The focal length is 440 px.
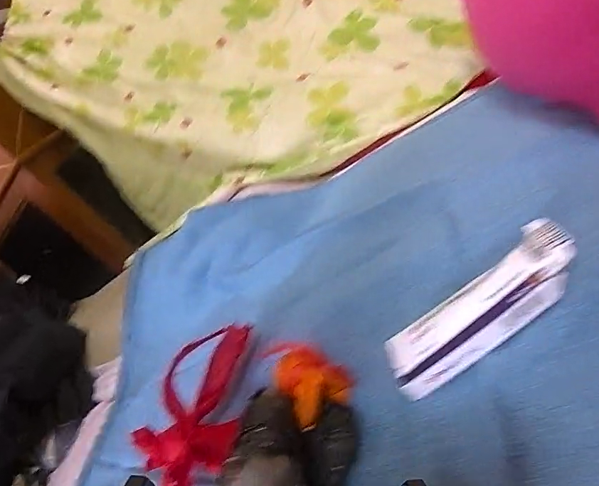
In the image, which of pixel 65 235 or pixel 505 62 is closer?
pixel 505 62

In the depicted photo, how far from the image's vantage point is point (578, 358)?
18.7 cm

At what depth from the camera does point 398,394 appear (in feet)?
0.82

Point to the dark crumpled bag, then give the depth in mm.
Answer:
[288, 470], 216 mm

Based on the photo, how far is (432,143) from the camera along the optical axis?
1.723 ft

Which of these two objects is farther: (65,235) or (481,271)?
(65,235)

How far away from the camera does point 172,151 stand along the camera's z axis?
1.01 meters

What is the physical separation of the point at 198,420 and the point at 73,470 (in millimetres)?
360

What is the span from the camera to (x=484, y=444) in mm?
185

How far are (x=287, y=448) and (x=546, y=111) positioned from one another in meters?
0.43

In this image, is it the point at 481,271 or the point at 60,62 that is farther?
the point at 60,62

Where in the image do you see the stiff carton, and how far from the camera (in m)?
[480,320], 0.218 m

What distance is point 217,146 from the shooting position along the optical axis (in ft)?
2.77

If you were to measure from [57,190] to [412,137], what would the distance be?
0.80 meters

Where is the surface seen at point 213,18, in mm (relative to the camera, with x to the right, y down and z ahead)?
(-169, -502, 841)

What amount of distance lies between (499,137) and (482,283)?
0.872 ft

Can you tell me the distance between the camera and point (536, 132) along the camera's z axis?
15.19 inches

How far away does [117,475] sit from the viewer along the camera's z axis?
40.1 cm

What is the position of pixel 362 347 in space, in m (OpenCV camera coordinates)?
(0.047, 0.076, 0.310)
